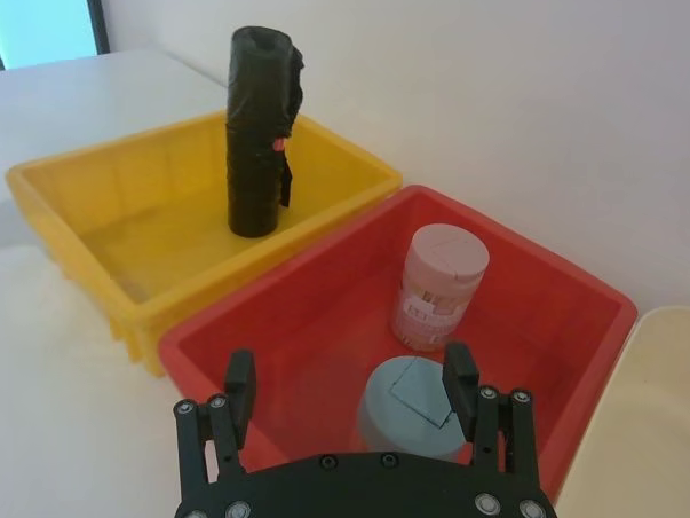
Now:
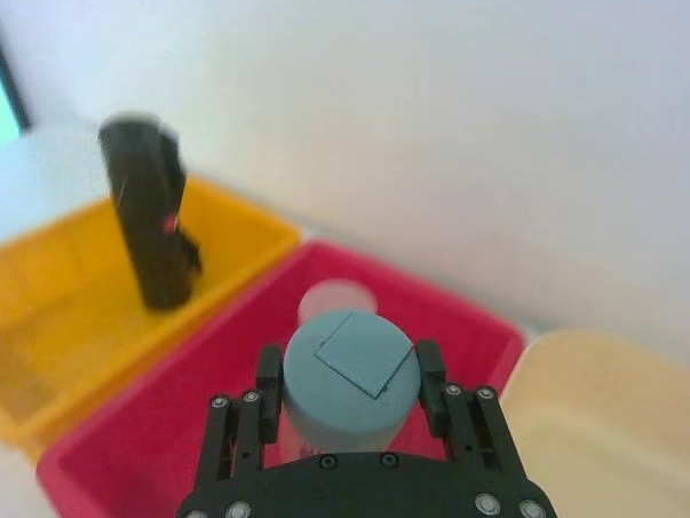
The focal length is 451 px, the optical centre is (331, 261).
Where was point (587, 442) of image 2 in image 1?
[676, 432]
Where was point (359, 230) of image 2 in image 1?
[446, 192]
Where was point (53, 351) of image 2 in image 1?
[140, 256]
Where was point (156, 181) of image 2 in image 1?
[278, 96]
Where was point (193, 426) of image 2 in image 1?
[279, 348]
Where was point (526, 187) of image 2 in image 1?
[650, 162]
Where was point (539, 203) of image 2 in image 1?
[660, 181]
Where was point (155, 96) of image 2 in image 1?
hidden
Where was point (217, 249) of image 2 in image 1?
[304, 186]
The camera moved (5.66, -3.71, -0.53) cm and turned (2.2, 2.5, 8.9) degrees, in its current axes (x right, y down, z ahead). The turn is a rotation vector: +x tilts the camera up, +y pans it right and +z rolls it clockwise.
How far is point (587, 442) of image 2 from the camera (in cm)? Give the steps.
Same point in image 1: (676, 432)
Lens distortion: small
Corrected for the turn = (676, 432) rotated by (-2.2, -2.5, -8.9) degrees = (673, 393)
Parallax in x = 673 - 587 = 86 px
Pixels from centre = 673 - 331 = 342 px
Depth = (focal length × move right - pixels from centre × move ahead) / parallax = (451 × 5.66 - 342 × (-0.53)) / 86 = (2552.66 - (-181.26)) / 86 = 2733.92 / 86 = 31.8 cm
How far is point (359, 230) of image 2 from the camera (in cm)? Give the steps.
Same point in image 1: (446, 192)
Lens distortion: small
Corrected for the turn = (446, 192) rotated by (-2.2, -2.5, -8.9) degrees = (414, 195)
Parallax in x = 414 - 359 = 55 px
Pixels from centre = 414 - 331 = 83 px
Depth = (focal length × move right - pixels from centre × move ahead) / parallax = (451 × 5.66 - 83 × (-0.53)) / 55 = (2552.66 - (-43.99)) / 55 = 2596.65 / 55 = 47.2 cm
